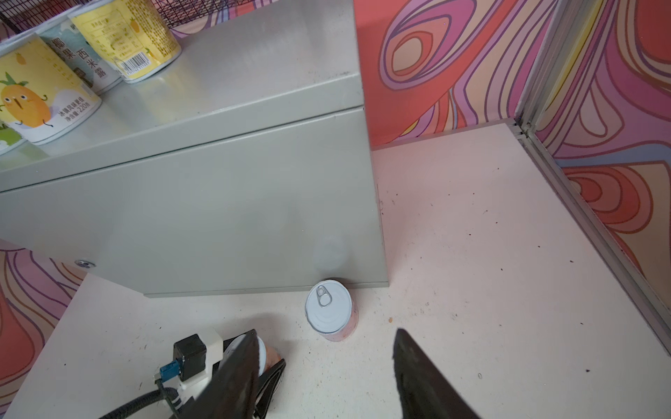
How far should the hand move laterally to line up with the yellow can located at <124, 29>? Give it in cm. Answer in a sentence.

Compared with the fingertips, the yellow can located at <124, 29> sits off to the side by 19.2 centimeters left.

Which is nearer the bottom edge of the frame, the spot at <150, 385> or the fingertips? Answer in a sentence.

The spot at <150, 385> is nearer the bottom of the frame than the fingertips.

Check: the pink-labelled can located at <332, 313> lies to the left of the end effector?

No

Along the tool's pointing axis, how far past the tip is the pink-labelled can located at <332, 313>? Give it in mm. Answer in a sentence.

The remaining forward travel before the fingers are even with the pink-labelled can located at <332, 313> is 186 millimeters.

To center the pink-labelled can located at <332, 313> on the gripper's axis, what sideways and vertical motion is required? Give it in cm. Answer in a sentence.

To center the pink-labelled can located at <332, 313> on the tool axis, the gripper moves 1.9 centimeters right and 20.1 centimeters down.

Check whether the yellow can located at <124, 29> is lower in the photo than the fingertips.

No.

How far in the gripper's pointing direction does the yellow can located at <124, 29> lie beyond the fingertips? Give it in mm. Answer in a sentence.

Looking down the gripper's axis, the fingertips are behind the yellow can located at <124, 29> by 224 millimeters.

